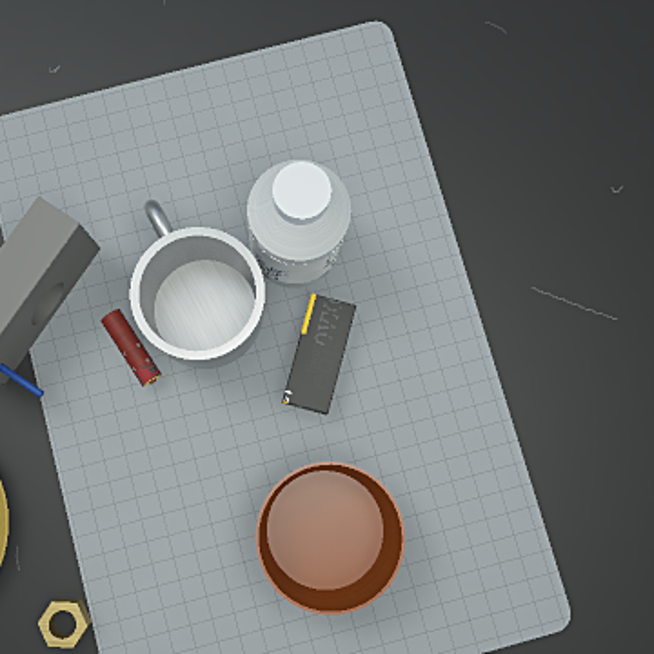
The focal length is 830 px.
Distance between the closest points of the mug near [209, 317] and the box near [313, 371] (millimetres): 25 millimetres
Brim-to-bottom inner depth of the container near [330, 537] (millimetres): 42 millimetres
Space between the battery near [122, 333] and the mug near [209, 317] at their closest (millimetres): 8 millimetres
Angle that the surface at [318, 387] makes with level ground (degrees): 0°
